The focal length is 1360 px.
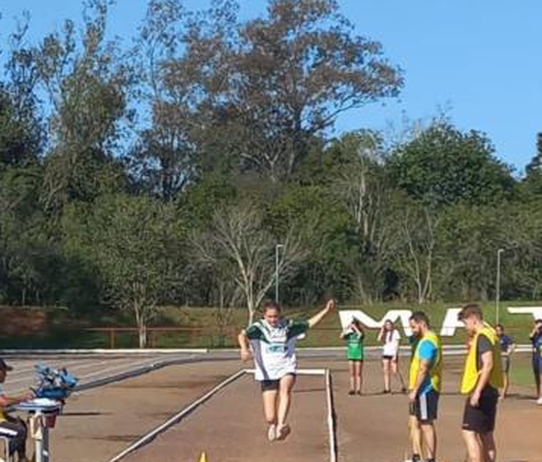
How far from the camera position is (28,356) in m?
62.6

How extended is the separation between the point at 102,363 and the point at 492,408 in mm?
41792

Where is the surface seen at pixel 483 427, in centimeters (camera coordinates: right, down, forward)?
(219, 203, 1410)

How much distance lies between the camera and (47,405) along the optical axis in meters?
14.8

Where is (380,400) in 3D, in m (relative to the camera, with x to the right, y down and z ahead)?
(2.43, 3.77, 30.32)

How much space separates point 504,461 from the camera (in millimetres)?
17402

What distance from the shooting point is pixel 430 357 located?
51.1 ft

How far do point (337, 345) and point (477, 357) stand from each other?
63.6 metres

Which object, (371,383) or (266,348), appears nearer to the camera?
(266,348)

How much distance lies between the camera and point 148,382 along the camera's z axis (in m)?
39.8

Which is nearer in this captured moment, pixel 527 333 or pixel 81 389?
pixel 81 389

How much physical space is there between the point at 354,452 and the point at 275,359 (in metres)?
4.04

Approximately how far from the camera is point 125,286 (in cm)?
7852

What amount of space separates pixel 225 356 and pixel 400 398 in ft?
106

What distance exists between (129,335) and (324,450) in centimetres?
5893

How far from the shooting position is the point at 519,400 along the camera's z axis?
1192 inches

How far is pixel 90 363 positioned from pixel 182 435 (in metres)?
34.5

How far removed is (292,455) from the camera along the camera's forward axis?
59.7 feet

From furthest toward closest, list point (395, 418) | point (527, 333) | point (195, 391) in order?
point (527, 333), point (195, 391), point (395, 418)

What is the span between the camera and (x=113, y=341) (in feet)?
242

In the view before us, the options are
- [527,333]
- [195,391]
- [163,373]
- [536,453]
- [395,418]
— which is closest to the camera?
[536,453]

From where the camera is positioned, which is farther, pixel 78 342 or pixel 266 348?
pixel 78 342

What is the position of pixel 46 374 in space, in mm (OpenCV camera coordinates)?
(-2617, 1670, 15679)
